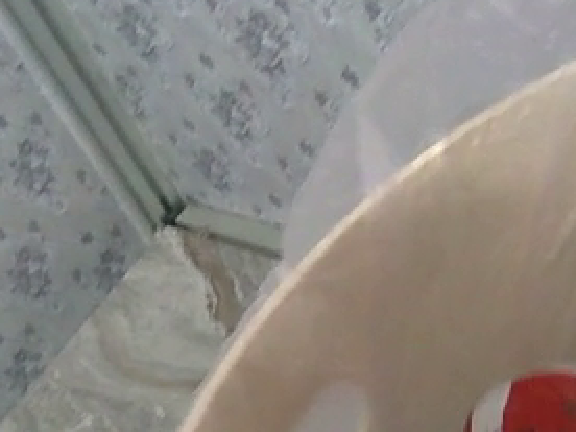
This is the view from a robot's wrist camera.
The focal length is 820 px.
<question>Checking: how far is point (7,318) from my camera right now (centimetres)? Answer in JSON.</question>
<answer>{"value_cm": 64.3}</answer>
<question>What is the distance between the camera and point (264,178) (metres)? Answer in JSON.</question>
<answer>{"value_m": 0.616}</answer>
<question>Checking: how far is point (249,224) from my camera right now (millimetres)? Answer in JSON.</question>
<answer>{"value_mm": 648}</answer>
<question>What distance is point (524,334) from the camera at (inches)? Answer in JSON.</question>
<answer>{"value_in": 8.0}</answer>
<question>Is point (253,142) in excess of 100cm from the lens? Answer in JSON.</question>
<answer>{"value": false}</answer>
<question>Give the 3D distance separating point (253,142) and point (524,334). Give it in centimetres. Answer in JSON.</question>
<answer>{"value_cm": 40.2}</answer>
